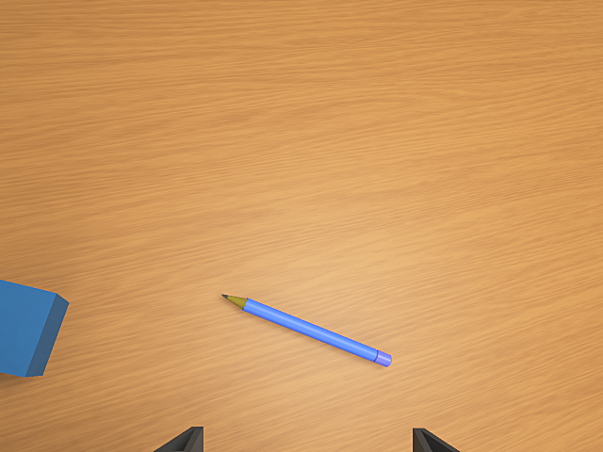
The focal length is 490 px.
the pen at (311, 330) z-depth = 0.278 meters
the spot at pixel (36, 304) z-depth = 0.216 meters
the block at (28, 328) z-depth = 0.213 meters
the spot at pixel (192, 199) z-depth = 0.286 meters
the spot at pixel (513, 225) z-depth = 0.345 meters
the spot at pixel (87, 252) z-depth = 0.262 meters
